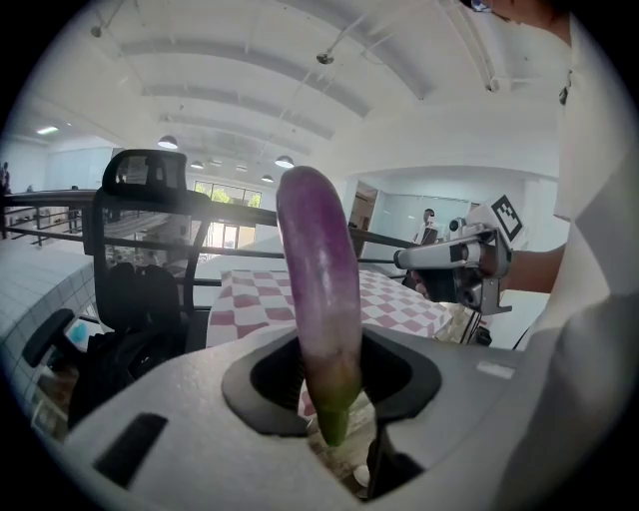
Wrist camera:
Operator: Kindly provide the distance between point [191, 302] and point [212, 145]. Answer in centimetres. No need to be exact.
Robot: Approx. 640 cm.
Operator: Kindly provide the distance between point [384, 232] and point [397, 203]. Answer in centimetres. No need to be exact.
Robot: Approx. 92 cm.
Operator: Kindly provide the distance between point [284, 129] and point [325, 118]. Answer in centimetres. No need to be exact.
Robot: Approx. 125 cm.
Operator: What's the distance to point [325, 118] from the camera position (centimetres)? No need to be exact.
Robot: Approx. 296 cm.
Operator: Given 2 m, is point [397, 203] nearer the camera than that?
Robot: No.
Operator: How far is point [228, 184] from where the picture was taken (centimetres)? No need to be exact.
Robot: Approx. 493 cm.
